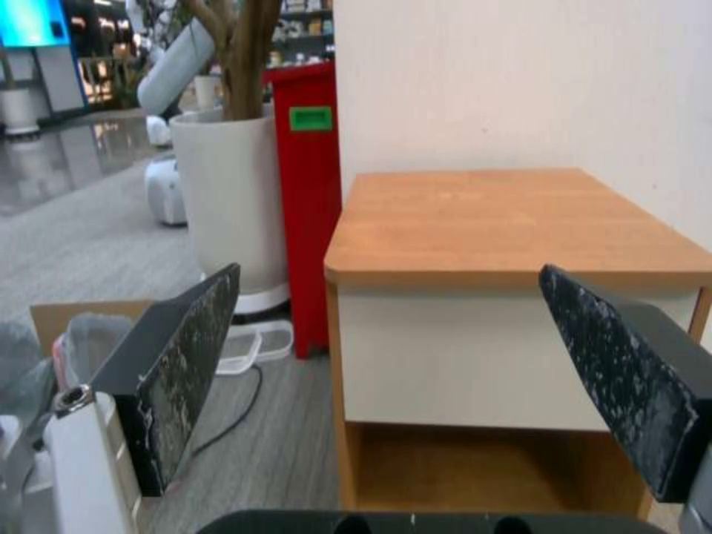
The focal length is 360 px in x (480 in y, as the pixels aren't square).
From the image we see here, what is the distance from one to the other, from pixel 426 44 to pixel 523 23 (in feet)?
0.524

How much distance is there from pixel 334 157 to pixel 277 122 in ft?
0.474

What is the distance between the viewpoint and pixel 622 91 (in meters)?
0.616

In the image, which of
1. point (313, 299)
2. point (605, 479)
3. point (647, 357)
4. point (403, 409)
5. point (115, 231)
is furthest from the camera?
point (115, 231)

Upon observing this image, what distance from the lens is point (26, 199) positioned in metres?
2.422

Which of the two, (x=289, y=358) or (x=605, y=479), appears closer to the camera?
(x=605, y=479)

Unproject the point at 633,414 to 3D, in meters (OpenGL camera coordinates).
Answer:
(0.065, -0.026, -0.085)

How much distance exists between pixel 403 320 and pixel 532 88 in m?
0.450

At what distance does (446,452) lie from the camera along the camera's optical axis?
2.216 ft

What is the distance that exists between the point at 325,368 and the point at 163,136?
118.77 inches

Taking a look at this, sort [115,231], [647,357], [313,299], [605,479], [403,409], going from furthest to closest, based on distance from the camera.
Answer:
[115,231] > [313,299] > [605,479] > [403,409] > [647,357]

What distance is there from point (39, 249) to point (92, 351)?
1.454 metres

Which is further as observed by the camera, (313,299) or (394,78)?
(313,299)

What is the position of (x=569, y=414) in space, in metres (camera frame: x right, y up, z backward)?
(0.239, -0.123, -0.406)

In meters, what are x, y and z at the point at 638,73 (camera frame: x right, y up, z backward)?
(0.473, 0.246, -0.605)

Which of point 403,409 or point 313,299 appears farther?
point 313,299

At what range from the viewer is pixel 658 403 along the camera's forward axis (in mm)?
77

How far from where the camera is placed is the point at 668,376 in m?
0.075

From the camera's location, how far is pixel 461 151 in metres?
0.673

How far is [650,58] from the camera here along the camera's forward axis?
59.6 centimetres

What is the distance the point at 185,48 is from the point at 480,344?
1.858m

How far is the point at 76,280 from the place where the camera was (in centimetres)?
145.1

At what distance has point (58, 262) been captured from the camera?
1601mm
